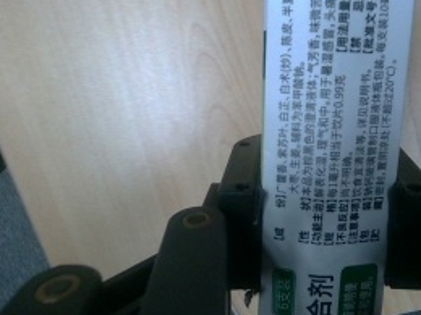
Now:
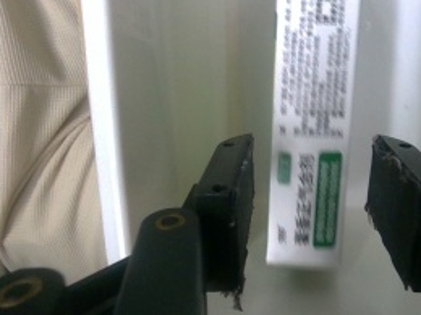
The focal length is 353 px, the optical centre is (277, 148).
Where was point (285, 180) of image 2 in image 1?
moved
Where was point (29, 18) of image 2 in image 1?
out of view
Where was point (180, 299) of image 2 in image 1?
on the gripper
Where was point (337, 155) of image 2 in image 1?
moved
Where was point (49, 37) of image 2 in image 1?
out of view
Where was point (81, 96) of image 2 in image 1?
out of view
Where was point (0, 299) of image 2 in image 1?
on the gripper
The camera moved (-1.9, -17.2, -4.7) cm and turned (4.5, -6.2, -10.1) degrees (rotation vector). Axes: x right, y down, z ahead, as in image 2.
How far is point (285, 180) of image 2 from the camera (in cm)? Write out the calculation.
Same point in image 1: it moved, so can't triangulate
Depth ≈ 12.5 cm
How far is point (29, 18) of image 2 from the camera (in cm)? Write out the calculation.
Same point in image 1: out of view, so can't triangulate
Depth ≈ 25.9 cm
